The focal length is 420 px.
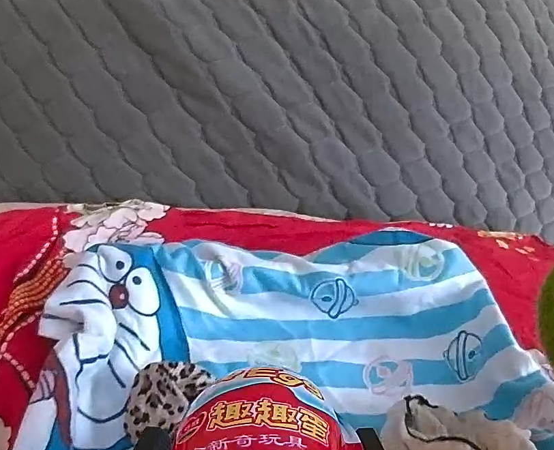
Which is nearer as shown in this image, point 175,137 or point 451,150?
point 175,137

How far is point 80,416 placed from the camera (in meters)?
0.20

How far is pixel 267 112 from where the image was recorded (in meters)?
0.51

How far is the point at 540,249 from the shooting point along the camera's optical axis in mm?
488

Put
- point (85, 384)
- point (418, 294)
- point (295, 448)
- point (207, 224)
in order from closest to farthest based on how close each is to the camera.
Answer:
point (295, 448) < point (85, 384) < point (418, 294) < point (207, 224)

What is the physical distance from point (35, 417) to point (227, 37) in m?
0.45

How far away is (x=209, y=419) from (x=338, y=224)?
1.296ft

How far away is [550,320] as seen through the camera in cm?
10.9

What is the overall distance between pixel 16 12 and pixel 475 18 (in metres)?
0.59

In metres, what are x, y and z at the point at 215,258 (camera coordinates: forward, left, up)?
(0.308, 0.045, -0.024)

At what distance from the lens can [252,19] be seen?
46.8cm

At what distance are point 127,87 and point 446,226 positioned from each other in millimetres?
434

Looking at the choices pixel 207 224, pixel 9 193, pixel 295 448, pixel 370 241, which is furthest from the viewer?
pixel 9 193

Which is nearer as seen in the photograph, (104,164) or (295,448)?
(295,448)

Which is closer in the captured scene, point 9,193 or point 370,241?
point 370,241

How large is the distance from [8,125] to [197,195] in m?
0.26

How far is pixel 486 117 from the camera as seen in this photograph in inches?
21.94

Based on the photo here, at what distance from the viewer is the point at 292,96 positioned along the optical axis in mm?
505

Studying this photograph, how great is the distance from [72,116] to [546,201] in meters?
0.72

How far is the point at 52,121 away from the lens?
17.98 inches

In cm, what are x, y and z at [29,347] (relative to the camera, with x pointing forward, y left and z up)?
(23.5, 16.4, -7.3)

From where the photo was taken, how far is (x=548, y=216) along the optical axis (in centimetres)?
62.6

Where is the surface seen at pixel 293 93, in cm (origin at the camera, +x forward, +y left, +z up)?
(50.4, -2.0, 16.4)
